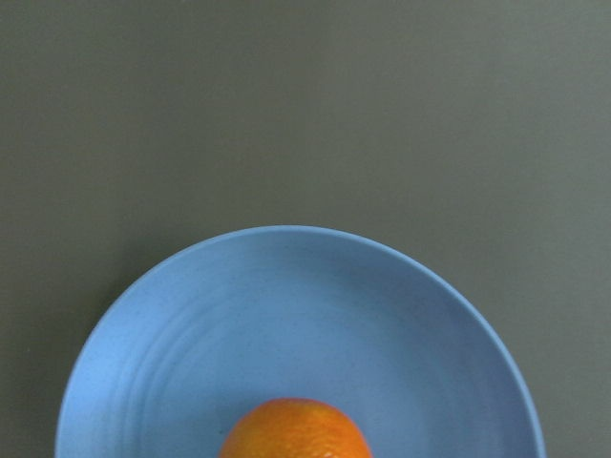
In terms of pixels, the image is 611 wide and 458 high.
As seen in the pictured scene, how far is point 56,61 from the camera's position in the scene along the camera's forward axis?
0.838ft

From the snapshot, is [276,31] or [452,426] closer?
[452,426]

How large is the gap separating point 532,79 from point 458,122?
4.2cm

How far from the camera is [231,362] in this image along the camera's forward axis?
232 mm

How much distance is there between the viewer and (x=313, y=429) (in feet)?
0.57

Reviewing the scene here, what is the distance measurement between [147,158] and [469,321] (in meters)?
0.19

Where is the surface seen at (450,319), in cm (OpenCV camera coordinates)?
(6.5, 4.1, 19.9)

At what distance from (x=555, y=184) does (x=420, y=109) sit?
0.250ft

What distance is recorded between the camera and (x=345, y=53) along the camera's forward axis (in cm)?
23.4

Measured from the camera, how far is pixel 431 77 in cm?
22.8

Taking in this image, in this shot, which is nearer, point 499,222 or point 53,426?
point 499,222

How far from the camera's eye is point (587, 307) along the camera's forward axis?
0.705 ft

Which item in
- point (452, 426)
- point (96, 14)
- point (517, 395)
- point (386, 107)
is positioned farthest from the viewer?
point (96, 14)

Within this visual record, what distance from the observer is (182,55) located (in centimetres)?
24.5

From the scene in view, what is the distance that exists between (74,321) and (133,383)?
52 millimetres

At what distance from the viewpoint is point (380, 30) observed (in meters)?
0.23

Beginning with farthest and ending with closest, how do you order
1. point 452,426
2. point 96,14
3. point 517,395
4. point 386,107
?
point 96,14 → point 386,107 → point 452,426 → point 517,395

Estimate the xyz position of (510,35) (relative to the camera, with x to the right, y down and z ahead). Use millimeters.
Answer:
(103, -97, 223)

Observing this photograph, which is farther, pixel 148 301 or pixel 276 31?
pixel 276 31

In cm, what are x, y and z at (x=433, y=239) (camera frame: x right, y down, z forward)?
(6.5, 0.6, 22.5)

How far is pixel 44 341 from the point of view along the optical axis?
249 millimetres

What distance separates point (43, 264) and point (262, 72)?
0.540 feet

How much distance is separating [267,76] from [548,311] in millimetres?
188
